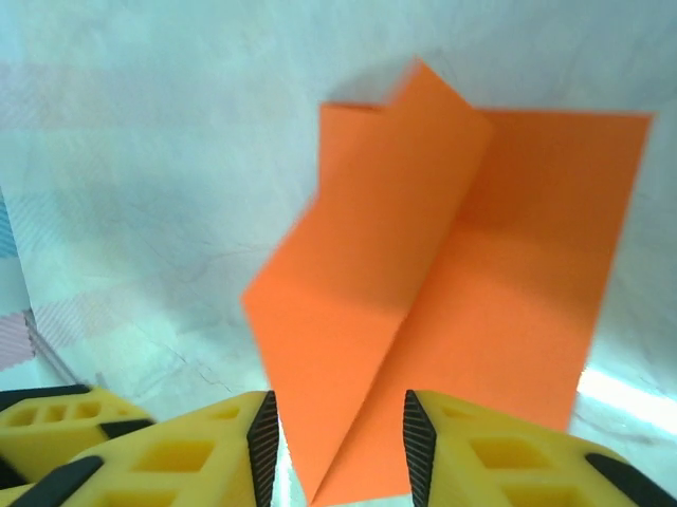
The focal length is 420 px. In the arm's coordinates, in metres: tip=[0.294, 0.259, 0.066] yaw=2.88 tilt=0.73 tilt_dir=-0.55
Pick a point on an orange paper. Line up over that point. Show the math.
Orange paper: at (455, 296)
Spot straight below the gripper: (449, 330)
Gap right in the picture ≈ 0.001 m
Gap up in the picture ≈ 0.013 m
Picture right, in the arm's axes = (cos(yaw), sin(yaw)) = (cos(2.88), sin(2.88)) = (-0.966, 0.259)
Picture up, in the arm's axes = (-sin(yaw), cos(yaw)) = (-0.259, -0.966)
Move = gap right × picture right + gap up × picture up = 0.001 × (-0.966, 0.259) + 0.013 × (-0.259, -0.966) = (-0.004, -0.012) m
New position = tip + move = (0.294, 0.259) + (-0.004, -0.012) = (0.290, 0.247) m
Length of the move = √((-0.004)² + (-0.012)²) = 0.013 m
Lined up before moving (within 0.02 m)? 0.013 < 0.02, so yes
